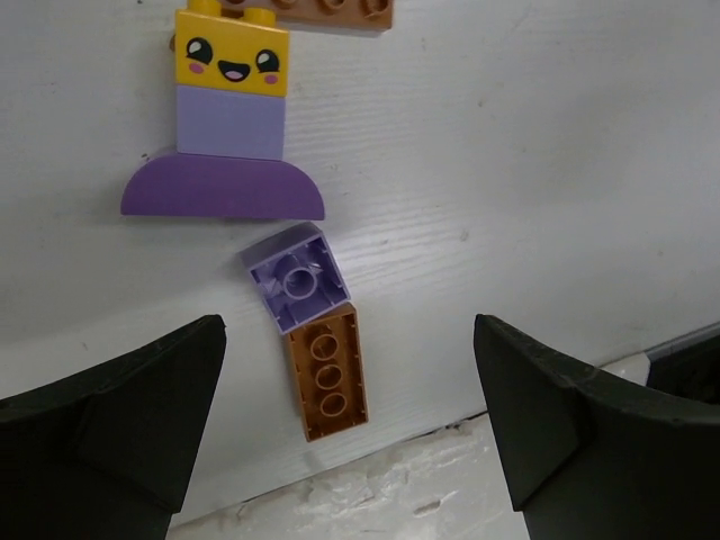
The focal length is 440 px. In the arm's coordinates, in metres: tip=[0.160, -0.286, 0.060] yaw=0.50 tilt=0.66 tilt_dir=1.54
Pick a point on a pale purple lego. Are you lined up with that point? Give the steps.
Pale purple lego: at (295, 278)
Spot straight below the gripper: (321, 295)
Gap right in the image: about -0.010 m
Gap up in the image: about 0.008 m
Image right, in the arm's axes = (cos(yaw), sin(yaw)) = (cos(0.50), sin(0.50)) = (0.878, 0.479)
Image up, in the arm's axes = (-sin(yaw), cos(yaw)) = (-0.479, 0.878)
Move = gap right * image right + gap up * image up = -0.010 * (0.878, 0.479) + 0.008 * (-0.479, 0.878) = (-0.013, 0.002) m
Goal = tip + move = (0.160, -0.286) + (-0.013, 0.002) = (0.147, -0.284) m
Distance to move = sqrt((-0.013)^2 + 0.002^2) = 0.013 m
Lined up (within 0.02 m)? 0.013 < 0.02, so yes
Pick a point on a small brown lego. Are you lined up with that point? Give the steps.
Small brown lego: at (329, 377)
Spot straight below the gripper: (321, 295)
Gap right in the image: about 0.006 m
Gap up in the image: about -0.048 m
Image right, in the arm's axes = (cos(yaw), sin(yaw)) = (cos(0.50), sin(0.50)) = (0.878, 0.479)
Image up, in the arm's axes = (-sin(yaw), cos(yaw)) = (-0.479, 0.878)
Move = gap right * image right + gap up * image up = 0.006 * (0.878, 0.479) + (-0.048) * (-0.479, 0.878) = (0.028, -0.039) m
Goal = tip + move = (0.160, -0.286) + (0.028, -0.039) = (0.188, -0.325) m
Distance to move = sqrt(0.028^2 + (-0.039)^2) = 0.048 m
Lined up (within 0.02 m)? 0.048 >= 0.02, so no
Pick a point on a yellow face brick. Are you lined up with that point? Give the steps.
Yellow face brick: at (231, 51)
Spot straight below the gripper: (321, 295)
Gap right in the image: about -0.029 m
Gap up in the image: about 0.084 m
Image right, in the arm's axes = (cos(yaw), sin(yaw)) = (cos(0.50), sin(0.50)) = (0.878, 0.479)
Image up, in the arm's axes = (-sin(yaw), cos(yaw)) = (-0.479, 0.878)
Move = gap right * image right + gap up * image up = -0.029 * (0.878, 0.479) + 0.084 * (-0.479, 0.878) = (-0.066, 0.060) m
Goal = tip + move = (0.160, -0.286) + (-0.066, 0.060) = (0.094, -0.226) m
Distance to move = sqrt((-0.066)^2 + 0.060^2) = 0.089 m
Lined up (within 0.02 m)? 0.089 >= 0.02, so no
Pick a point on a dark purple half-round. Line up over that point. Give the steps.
Dark purple half-round: at (223, 187)
Spot straight below the gripper: (321, 295)
Gap right in the image: about -0.034 m
Gap up in the image: about 0.046 m
Image right, in the arm's axes = (cos(yaw), sin(yaw)) = (cos(0.50), sin(0.50)) = (0.878, 0.479)
Image up, in the arm's axes = (-sin(yaw), cos(yaw)) = (-0.479, 0.878)
Move = gap right * image right + gap up * image up = -0.034 * (0.878, 0.479) + 0.046 * (-0.479, 0.878) = (-0.052, 0.024) m
Goal = tip + move = (0.160, -0.286) + (-0.052, 0.024) = (0.108, -0.262) m
Distance to move = sqrt((-0.052)^2 + 0.024^2) = 0.057 m
Already lined up (within 0.02 m)? 0.057 >= 0.02, so no
